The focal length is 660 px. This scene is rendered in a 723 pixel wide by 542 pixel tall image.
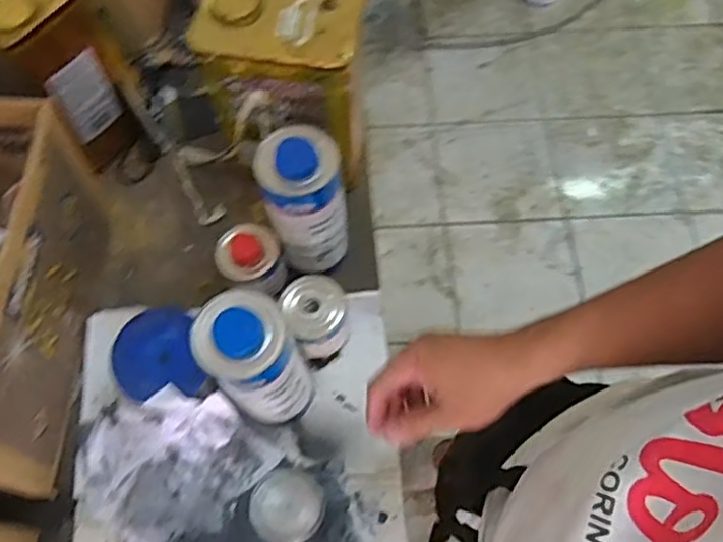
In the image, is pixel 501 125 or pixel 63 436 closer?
pixel 63 436

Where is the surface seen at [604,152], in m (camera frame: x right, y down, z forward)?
(0.632, -0.309, 1.738)

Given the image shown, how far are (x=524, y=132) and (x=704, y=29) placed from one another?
666 mm

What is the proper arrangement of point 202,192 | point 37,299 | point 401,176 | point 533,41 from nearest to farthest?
point 37,299 → point 202,192 → point 401,176 → point 533,41

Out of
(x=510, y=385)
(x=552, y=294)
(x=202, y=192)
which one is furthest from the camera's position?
(x=552, y=294)

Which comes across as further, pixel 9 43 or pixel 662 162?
pixel 662 162

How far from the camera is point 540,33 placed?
6.234 ft

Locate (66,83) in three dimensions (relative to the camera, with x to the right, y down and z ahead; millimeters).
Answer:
(-350, -222, 775)

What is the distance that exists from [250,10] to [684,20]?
170.6 cm

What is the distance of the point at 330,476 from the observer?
703mm

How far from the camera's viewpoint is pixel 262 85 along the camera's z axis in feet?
2.268

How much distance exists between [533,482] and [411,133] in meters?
1.400

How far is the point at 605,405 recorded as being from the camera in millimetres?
543

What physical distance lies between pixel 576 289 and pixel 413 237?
0.400m

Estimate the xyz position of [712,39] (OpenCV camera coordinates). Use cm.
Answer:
(99.9, -66.0, 191.9)

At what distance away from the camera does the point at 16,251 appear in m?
0.616

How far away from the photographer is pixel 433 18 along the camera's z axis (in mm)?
2005

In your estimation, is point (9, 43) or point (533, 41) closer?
point (9, 43)

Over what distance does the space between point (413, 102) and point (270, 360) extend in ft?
4.360

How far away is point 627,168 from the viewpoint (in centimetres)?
172.5

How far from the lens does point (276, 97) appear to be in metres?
0.707

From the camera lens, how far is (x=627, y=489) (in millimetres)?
347

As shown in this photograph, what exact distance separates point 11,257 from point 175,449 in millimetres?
255
